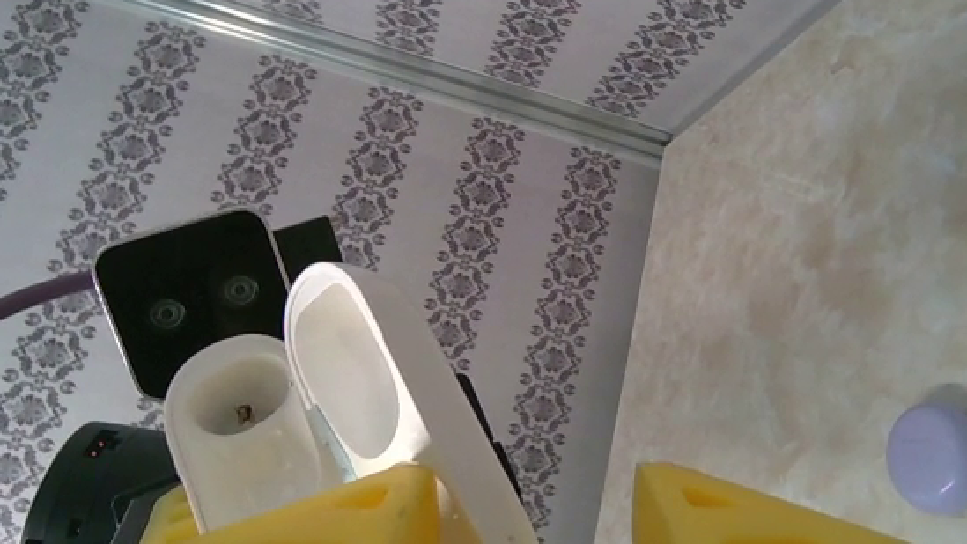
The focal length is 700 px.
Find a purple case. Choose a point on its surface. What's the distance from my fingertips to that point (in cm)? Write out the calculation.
Where the fingertips would meet: at (537, 496), depth ≈ 9.3 cm
Purple case: at (937, 451), depth ≈ 30.7 cm
Ahead = object depth - fingertip depth = 30.7 - 9.3 = 21.4 cm
Right of the fingertips ≈ 18.1 cm
Down from the fingertips ≈ 6.2 cm
Straight-line distance = √(ahead² + right² + down²) = √(21.4² + 18.1² + 6.2²) = 28.7 cm
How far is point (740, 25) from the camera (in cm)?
65.5
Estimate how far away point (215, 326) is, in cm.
17.4
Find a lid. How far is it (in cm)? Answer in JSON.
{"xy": [365, 368], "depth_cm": 9.9}
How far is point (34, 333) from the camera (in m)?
0.730
